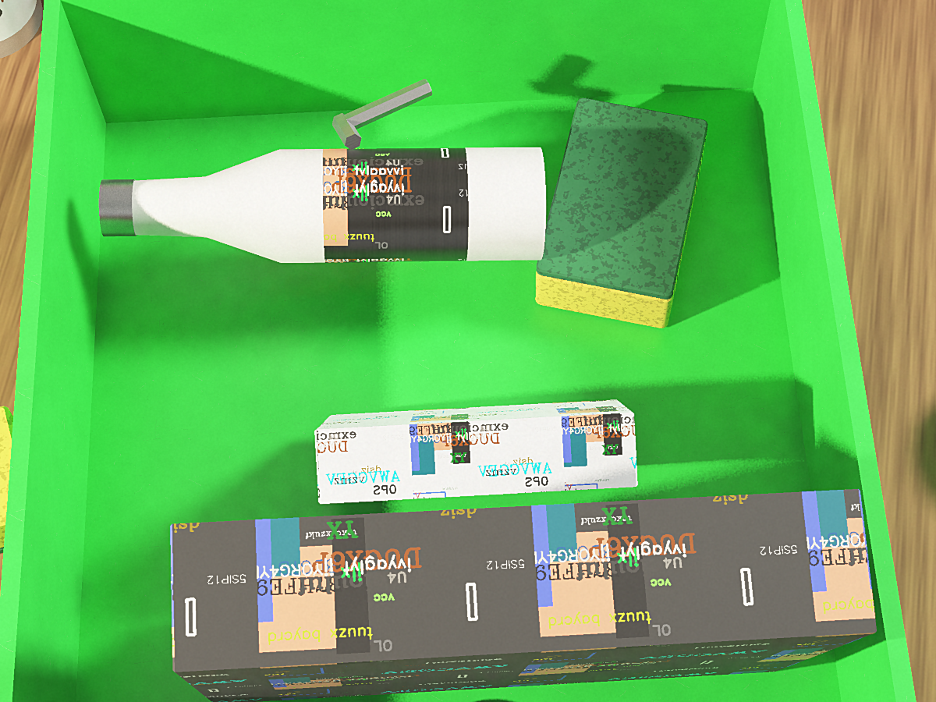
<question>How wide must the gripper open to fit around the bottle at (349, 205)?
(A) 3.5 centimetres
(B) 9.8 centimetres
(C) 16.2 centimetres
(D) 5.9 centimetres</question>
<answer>D</answer>
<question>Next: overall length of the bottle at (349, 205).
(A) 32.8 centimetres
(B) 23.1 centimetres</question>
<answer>B</answer>
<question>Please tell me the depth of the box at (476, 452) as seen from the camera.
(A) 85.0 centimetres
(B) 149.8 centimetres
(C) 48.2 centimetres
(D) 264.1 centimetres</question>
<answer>A</answer>
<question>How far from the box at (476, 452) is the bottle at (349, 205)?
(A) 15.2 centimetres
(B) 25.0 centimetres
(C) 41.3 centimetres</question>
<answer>A</answer>
